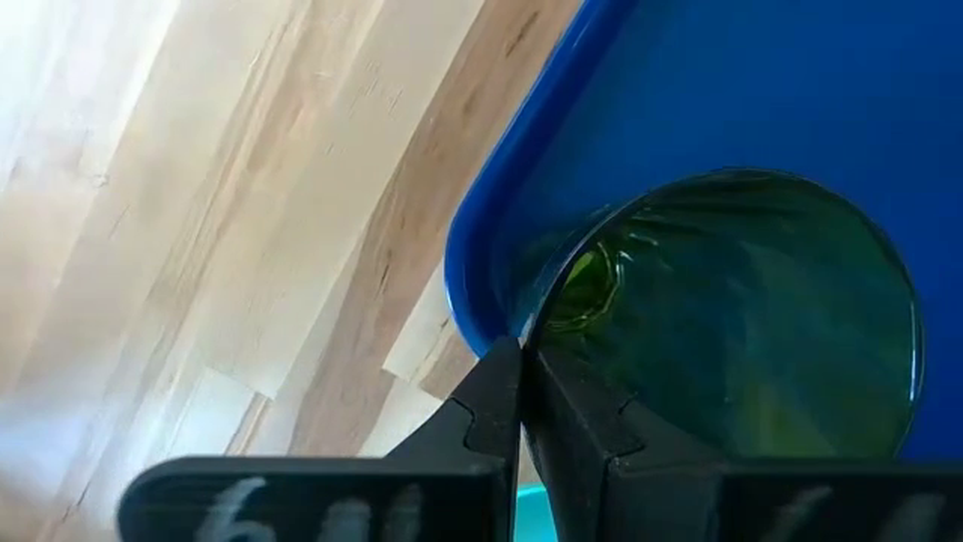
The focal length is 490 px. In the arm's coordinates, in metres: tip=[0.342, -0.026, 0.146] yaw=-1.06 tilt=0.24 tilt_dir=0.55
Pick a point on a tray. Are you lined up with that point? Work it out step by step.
Tray: at (689, 88)
Where the gripper would land: (507, 279)
Offset right in the picture ≈ 0.093 m
Offset up in the picture ≈ 0.099 m
Picture right, in the arm's axes = (cos(yaw), sin(yaw)) = (cos(-1.06), sin(-1.06)) = (0.489, -0.872)
Picture up, in the arm's axes = (-sin(yaw), cos(yaw)) = (0.872, 0.489)
Move = offset right * picture right + offset up * picture up = 0.093 * (0.489, -0.872) + 0.099 * (0.872, 0.489) = (0.132, -0.033) m
Goal = tip + move = (0.342, -0.026) + (0.132, -0.033) = (0.474, -0.059) m
Length of the move = sqrt(0.132^2 + (-0.033)^2) = 0.136 m
Lined up (within 0.02 m)? 0.136 >= 0.02, so no
